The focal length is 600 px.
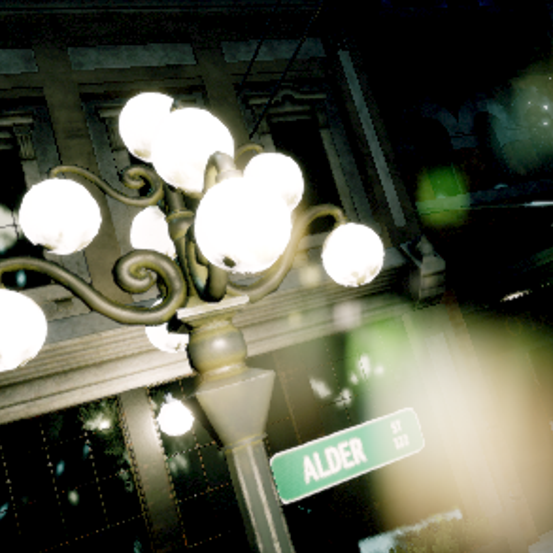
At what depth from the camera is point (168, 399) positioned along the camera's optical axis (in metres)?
5.50

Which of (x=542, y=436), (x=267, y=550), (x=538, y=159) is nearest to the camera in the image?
(x=267, y=550)

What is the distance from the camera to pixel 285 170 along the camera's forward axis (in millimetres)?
2266

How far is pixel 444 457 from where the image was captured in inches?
256

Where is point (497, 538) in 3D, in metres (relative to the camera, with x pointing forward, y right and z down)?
(5.84, 2.23, 2.64)

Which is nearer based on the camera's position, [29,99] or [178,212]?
[178,212]

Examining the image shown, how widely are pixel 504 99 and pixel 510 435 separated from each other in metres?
4.78

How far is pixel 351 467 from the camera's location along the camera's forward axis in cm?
216

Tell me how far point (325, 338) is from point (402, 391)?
106 cm

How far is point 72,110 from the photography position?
6.16 m

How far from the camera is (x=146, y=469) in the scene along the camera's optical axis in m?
5.54

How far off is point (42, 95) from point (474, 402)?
5.53 m

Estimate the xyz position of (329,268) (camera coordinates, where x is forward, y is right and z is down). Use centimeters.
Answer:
(234, 21, -3)

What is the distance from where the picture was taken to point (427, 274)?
6.47 m

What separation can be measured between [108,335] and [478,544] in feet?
13.7

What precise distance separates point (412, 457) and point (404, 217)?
8.93ft

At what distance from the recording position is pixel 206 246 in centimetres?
153

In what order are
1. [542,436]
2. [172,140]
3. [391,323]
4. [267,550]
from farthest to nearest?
[542,436] → [391,323] → [267,550] → [172,140]

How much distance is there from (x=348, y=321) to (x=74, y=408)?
2776mm

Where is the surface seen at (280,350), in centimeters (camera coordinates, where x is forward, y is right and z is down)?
(622, 6, 76)

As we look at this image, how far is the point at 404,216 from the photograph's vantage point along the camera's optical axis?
7.01 m

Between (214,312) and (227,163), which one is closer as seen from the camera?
(227,163)

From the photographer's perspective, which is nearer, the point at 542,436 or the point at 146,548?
the point at 146,548
